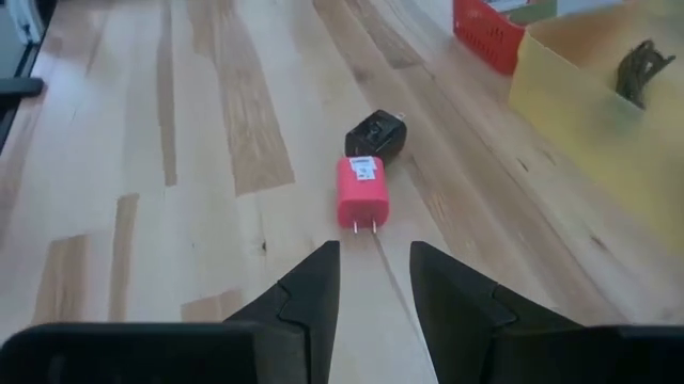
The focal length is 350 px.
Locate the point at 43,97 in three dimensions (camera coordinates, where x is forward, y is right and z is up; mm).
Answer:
(336, -295, 95)

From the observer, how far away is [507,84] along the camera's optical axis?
34.8cm

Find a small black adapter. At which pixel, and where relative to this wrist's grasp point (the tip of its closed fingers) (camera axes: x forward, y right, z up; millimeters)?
[375, 132], offset (152, 14, 65)

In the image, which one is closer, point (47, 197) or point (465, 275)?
point (465, 275)

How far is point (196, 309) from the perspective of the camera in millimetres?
213

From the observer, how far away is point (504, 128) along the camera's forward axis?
0.310 metres

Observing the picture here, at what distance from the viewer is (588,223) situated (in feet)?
0.820

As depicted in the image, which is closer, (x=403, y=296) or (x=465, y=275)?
(x=465, y=275)

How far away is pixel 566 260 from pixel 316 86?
260mm

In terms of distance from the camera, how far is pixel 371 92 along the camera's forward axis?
1.116 feet

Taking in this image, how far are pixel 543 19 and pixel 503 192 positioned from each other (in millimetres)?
168

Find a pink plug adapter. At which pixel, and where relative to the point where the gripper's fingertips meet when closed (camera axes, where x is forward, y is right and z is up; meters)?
[361, 191], offset (0.116, 0.001, 0.020)

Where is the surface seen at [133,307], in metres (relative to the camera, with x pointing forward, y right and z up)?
(0.214, -0.131, -0.071)

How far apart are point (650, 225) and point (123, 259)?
1.211ft

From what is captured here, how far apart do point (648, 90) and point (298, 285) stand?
1.413ft

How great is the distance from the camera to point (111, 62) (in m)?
0.372

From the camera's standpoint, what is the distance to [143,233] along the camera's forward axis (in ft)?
0.806

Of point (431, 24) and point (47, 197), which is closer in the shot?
point (47, 197)

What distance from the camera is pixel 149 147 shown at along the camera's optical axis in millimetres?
295
